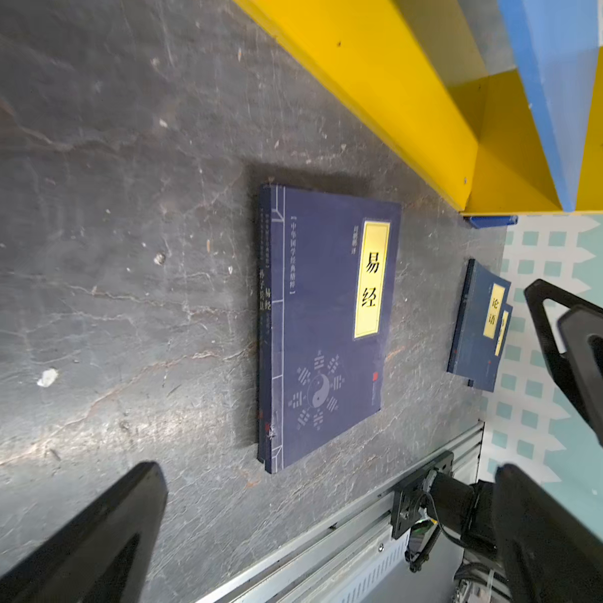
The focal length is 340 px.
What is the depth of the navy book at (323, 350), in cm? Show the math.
Real span ≈ 18.5 cm
Edge pixels: (320, 446), (330, 194)
Span in pixels = √((330 - 320)² + (446 - 194)²) = 252 px
Distance = focal length × real span / span in pixels = 340 × 18.5 / 252 = 25.0 cm
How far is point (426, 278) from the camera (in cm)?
45.3
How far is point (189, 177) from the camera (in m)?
0.197
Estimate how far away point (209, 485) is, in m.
0.230
